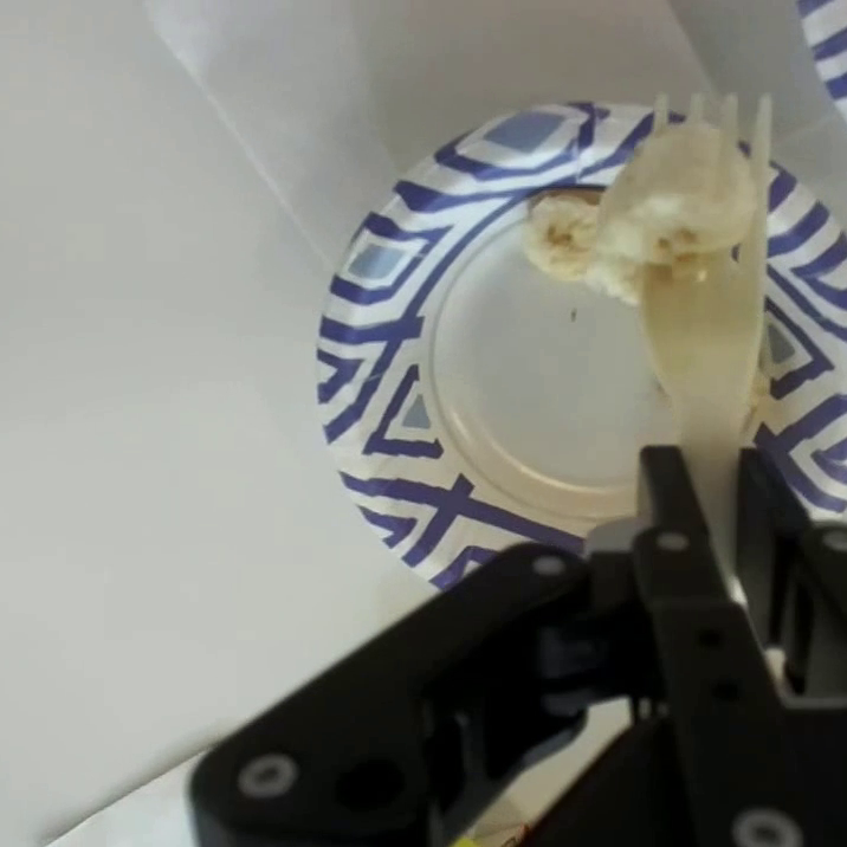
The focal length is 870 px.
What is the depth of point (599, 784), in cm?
8.6
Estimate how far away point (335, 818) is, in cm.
8.3
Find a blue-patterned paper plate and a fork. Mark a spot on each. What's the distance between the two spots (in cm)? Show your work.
Blue-patterned paper plate: at (495, 408), depth ≈ 26.7 cm
Fork: at (705, 317), depth ≈ 17.4 cm
Offset in the image plane ≈ 5.0 cm
Depth offset = 26.7 − 17.4 = 9.3 cm
Straight-line distance = √(offset in the image plane² + depth offset²) = √(5.0² + 9.3²) = 10.6 cm
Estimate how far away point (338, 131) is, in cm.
24.0
